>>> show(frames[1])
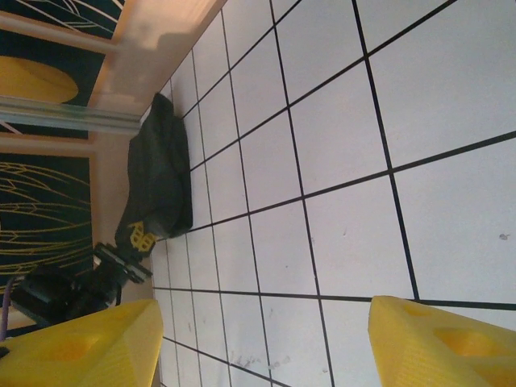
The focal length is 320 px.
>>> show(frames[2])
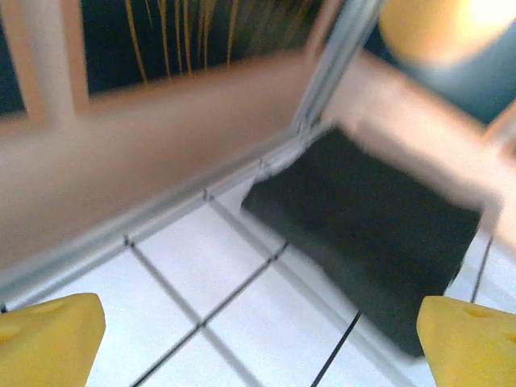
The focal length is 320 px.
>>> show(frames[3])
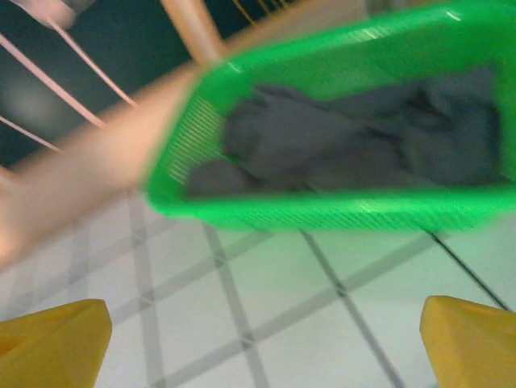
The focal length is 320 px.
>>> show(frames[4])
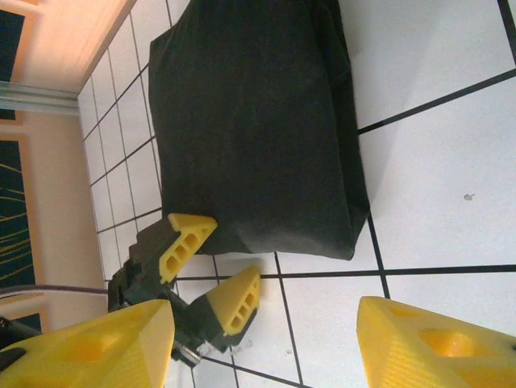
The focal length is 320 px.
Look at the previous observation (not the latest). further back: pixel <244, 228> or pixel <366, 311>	pixel <244, 228>
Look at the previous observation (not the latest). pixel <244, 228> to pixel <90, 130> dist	11 inches
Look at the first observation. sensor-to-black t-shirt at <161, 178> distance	21 inches
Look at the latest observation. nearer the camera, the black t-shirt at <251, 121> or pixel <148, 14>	the black t-shirt at <251, 121>
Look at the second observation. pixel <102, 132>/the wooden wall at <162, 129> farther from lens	the wooden wall at <162, 129>
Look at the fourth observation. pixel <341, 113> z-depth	9 inches
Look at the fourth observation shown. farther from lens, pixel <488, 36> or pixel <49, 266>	pixel <49, 266>
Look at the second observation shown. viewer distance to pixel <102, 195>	12 inches
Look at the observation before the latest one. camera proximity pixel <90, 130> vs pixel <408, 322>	pixel <408, 322>
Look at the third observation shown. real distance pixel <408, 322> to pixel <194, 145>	12 inches
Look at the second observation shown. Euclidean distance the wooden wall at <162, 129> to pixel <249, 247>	6 inches
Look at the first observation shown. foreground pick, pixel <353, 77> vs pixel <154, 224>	pixel <353, 77>
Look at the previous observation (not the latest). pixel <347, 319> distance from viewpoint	11 inches
